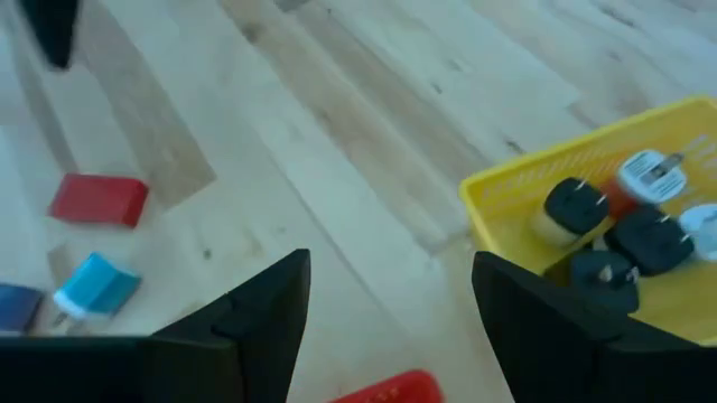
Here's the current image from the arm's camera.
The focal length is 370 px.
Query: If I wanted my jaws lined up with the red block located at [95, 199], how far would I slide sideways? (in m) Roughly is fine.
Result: Left by 0.20 m.
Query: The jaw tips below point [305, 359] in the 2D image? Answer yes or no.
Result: No.
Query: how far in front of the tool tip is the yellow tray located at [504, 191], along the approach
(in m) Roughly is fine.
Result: 0.11 m.
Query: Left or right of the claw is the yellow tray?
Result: Right.
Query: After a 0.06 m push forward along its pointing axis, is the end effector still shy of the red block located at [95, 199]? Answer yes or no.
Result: Yes.
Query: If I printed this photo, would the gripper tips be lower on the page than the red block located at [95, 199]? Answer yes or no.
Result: Yes.
